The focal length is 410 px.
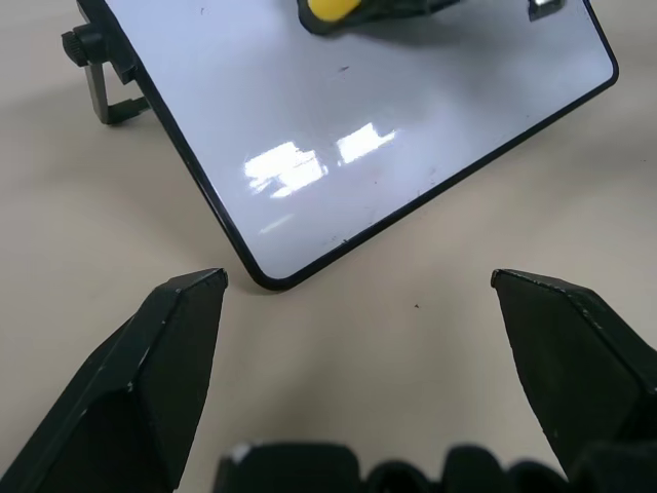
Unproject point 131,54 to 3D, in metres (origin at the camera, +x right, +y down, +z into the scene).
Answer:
(-0.073, -0.072, 0.149)

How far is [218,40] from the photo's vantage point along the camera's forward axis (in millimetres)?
166

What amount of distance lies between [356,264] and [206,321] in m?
0.10

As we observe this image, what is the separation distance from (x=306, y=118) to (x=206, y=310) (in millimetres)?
118

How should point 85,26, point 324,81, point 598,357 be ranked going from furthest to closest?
point 324,81, point 85,26, point 598,357

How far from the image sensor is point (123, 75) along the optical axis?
0.485 feet

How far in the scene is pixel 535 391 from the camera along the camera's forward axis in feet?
0.27

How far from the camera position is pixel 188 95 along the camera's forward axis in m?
0.16

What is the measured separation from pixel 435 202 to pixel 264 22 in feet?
0.38

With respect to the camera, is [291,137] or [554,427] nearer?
[554,427]

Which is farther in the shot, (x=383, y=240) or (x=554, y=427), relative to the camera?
(x=383, y=240)

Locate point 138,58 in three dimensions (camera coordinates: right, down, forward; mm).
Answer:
(-73, -72, 152)

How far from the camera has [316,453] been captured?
0.05m

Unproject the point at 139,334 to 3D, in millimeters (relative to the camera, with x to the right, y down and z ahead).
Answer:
(-31, 14, 65)

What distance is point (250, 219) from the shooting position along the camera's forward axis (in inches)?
6.55

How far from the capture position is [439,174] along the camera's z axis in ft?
0.67

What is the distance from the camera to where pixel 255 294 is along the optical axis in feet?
0.56

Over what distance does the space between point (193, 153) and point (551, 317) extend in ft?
0.45

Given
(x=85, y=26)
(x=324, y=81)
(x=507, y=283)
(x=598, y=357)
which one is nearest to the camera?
(x=598, y=357)

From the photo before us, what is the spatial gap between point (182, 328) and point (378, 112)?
0.15 metres

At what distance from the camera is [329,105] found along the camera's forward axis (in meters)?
0.18

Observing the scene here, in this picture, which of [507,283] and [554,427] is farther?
[507,283]

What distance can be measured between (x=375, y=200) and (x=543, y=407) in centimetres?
12.5
